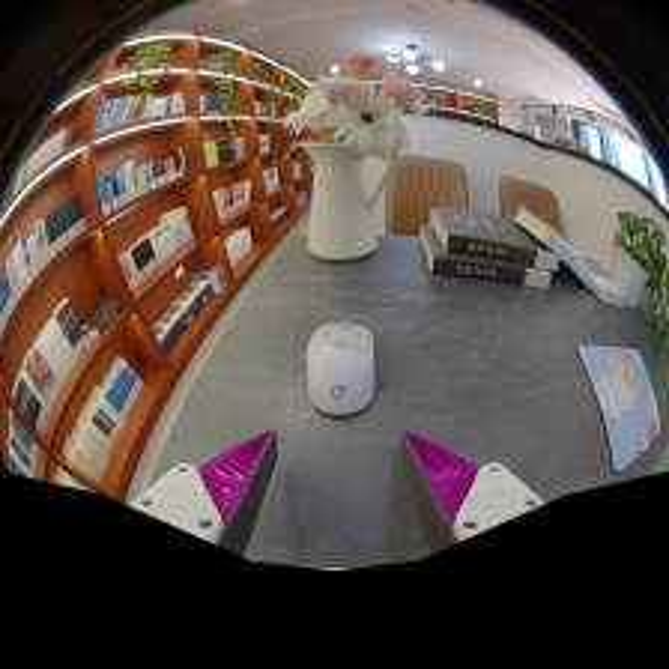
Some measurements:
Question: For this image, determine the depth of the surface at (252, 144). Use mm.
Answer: 1733

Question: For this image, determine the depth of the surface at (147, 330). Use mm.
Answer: 1028

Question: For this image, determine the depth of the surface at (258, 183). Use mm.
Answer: 1984

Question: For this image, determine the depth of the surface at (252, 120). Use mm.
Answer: 1578

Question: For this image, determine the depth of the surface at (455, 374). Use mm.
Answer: 243

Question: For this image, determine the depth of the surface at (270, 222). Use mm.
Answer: 2275

